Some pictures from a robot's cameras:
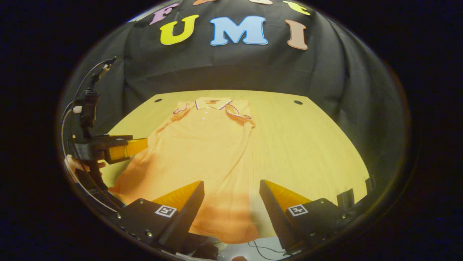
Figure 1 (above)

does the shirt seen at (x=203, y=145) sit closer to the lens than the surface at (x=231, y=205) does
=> No
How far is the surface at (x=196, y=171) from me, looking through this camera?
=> 0.248 meters
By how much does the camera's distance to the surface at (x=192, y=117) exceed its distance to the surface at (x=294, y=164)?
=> 0.173 meters
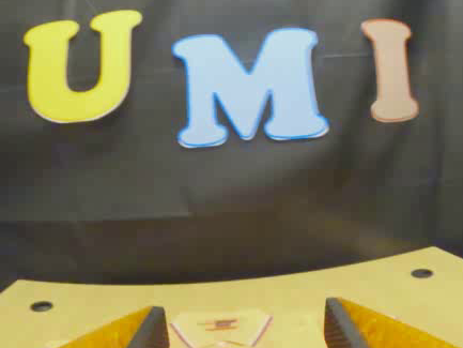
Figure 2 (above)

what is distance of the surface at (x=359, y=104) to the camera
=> 0.941 meters
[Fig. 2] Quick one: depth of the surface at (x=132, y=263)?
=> 0.951 meters
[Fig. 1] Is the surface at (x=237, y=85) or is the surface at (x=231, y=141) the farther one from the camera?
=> The surface at (x=237, y=85)
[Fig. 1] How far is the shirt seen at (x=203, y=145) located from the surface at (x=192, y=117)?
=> 0.172 meters
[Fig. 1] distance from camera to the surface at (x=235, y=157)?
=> 0.282 meters
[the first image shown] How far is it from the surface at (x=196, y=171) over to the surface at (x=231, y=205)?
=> 0.118 meters
